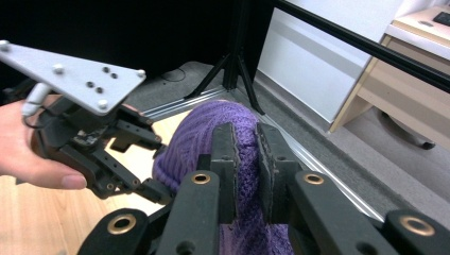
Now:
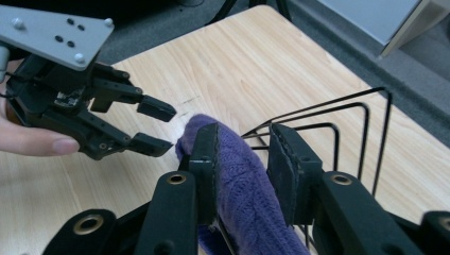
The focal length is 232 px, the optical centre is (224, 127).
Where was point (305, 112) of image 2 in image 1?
hidden
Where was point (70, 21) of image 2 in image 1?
moved
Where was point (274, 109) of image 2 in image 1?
hidden
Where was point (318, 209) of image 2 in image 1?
on the gripper
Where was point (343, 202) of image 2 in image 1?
on the gripper
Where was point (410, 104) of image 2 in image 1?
[353, 173]
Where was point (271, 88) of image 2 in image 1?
hidden
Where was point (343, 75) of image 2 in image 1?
hidden
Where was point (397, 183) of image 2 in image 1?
hidden
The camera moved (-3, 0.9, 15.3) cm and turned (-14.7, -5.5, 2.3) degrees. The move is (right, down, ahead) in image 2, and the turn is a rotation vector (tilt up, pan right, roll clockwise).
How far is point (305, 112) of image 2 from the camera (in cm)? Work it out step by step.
Match in image 1: hidden, so can't triangulate
Estimated depth ≈ 37.2 cm
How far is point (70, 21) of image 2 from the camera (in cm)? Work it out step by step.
Match in image 1: it moved, so can't triangulate
Estimated depth ≈ 16.3 cm
